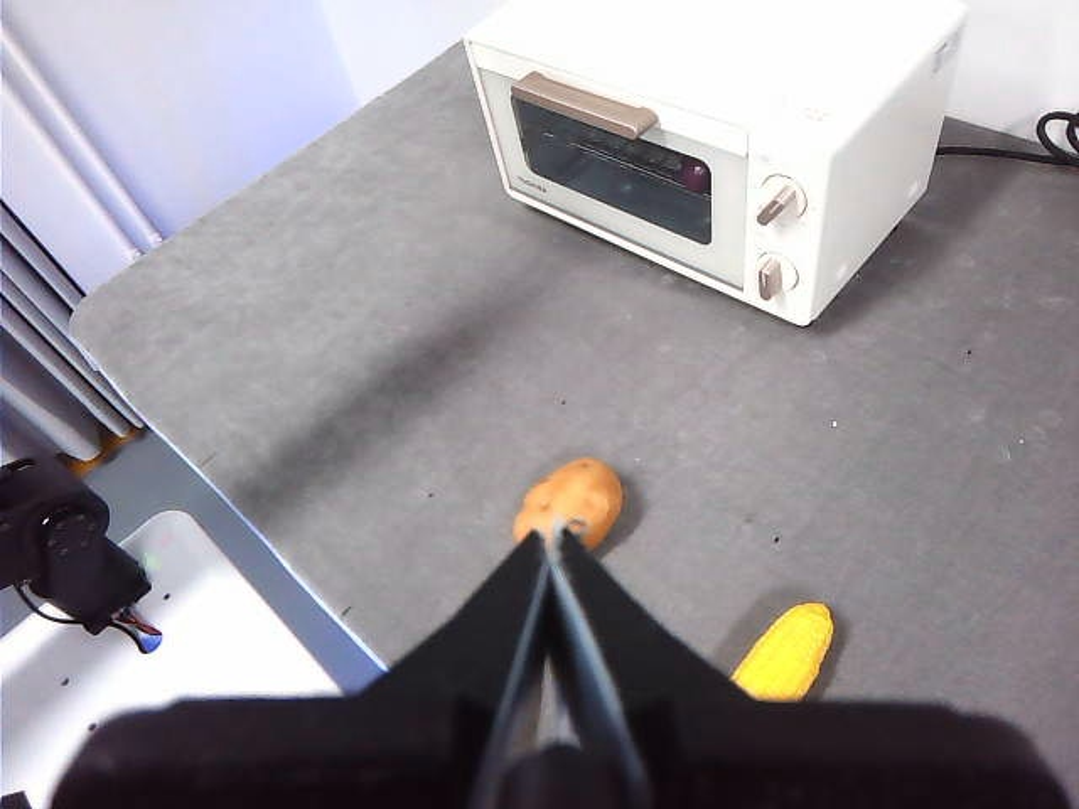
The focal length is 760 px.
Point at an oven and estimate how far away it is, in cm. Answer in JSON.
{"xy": [842, 101], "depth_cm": 52.6}
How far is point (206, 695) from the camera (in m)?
0.559
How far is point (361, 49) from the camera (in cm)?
150.7
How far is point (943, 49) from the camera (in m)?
0.570
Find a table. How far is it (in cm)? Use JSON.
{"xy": [424, 336], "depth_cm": 74.2}
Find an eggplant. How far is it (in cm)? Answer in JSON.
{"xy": [693, 174], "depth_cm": 60.2}
